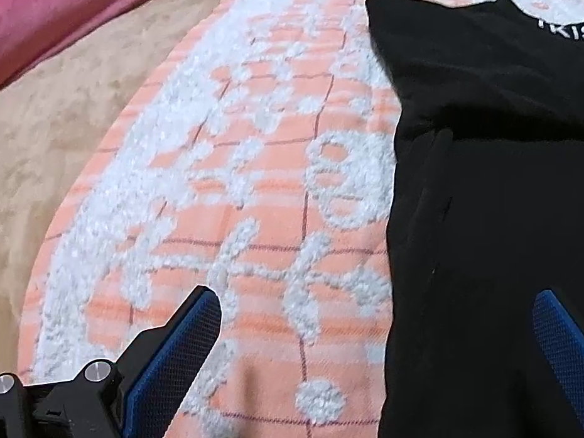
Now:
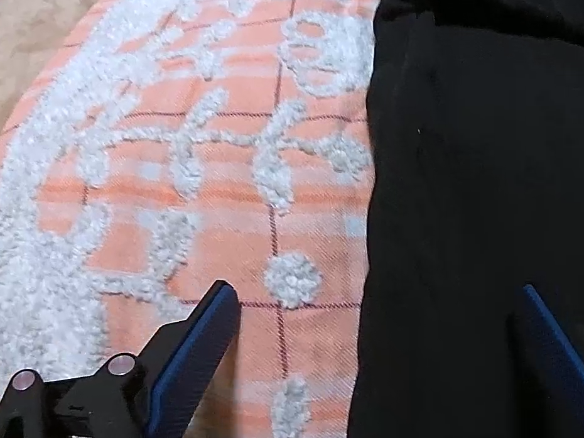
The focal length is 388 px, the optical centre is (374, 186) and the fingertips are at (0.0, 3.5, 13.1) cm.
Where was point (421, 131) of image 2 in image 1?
[435, 269]
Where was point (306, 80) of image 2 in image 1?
[330, 211]
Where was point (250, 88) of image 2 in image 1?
[279, 219]
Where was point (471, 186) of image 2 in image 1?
[480, 319]
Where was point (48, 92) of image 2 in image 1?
[87, 201]
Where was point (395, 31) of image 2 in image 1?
[414, 153]
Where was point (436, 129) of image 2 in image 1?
[449, 267]
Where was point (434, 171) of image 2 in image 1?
[446, 308]
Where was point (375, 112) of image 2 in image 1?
[394, 245]
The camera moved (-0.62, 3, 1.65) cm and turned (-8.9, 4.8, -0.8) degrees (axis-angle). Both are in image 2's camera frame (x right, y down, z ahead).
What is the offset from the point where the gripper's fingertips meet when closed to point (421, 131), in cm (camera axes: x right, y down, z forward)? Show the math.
Same point in image 1: (435, 269)
Lens distortion: small
Without the rotation = (435, 269) rotated by (8.9, -4.8, 0.8) degrees = (400, 208)
Parallax in y = 208 − 131 = 77 px
Pixels from centre = 208 − 186 = 22 px
Depth = (focal length × move down − pixels from centre × move ahead) / parallax = (388 × 3 − 22 × 1.65) / 77 = (1164 − 36.3) / 77 = 1127.7 / 77 = 14.6 cm
Right of the camera = (x − centre x) × depth / focal length = (421 − 374) × 14.6 / 388 = 1.8 cm
Down from the camera = (y − centre y) × depth / focal length = (131 − 186) × 14.6 / 388 = -2.1 cm
From the fingertips = (right, down, depth) − fingertips = (1.8, -2.1, 14.6) − (0.0, 3.5, 13.1) = (1.8, -5.6, 1.5) cm
Between the fingers? no
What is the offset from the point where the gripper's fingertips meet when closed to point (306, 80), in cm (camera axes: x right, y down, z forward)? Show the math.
Same point in image 1: (330, 211)
Lens distortion: small
Without the rotation = (330, 211) rotated by (8.9, -4.8, 0.8) degrees = (297, 150)
Parallax in y = 150 − 80 = 70 px
Pixels from centre = 150 − 186 = -36 px
Depth = (focal length × move down − pixels from centre × move ahead) / parallax = (388 × 3 − (-36) × 1.65) / 70 = (1164 − (-59.4)) / 70 = 1223.4 / 70 = 17.5 cm
Right of the camera ≈ -3.2 cm
Down from the camera ≈ -4.9 cm
From the fingertips = (right, down, depth) − fingertips = (-3.2, -4.9, 17.5) − (0.0, 3.5, 13.1) = (-3.2, -8.4, 4.4) cm
Between the fingers? no
